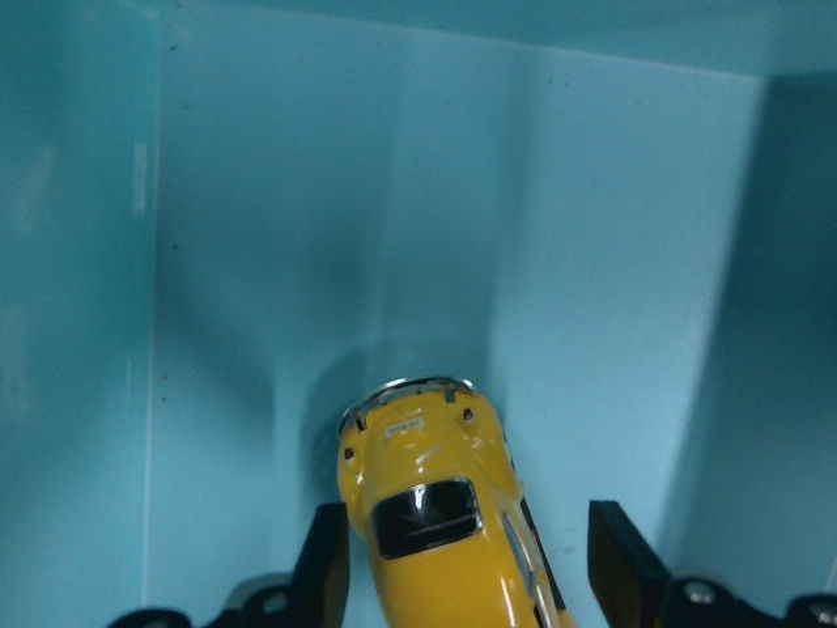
I need to know which of the light blue bin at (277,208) and the yellow beetle car is closer to the gripper fingertips.
yellow beetle car
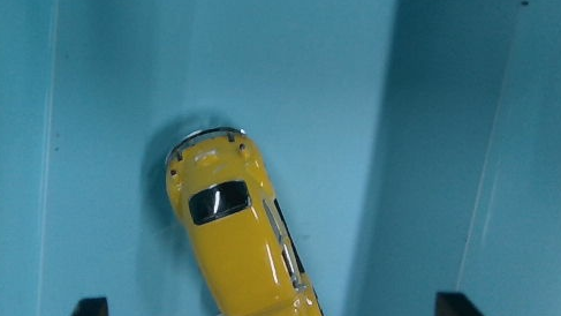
I need to know which of the light blue bin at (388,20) and the yellow beetle car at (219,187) is closer to the gripper fingertips.
yellow beetle car
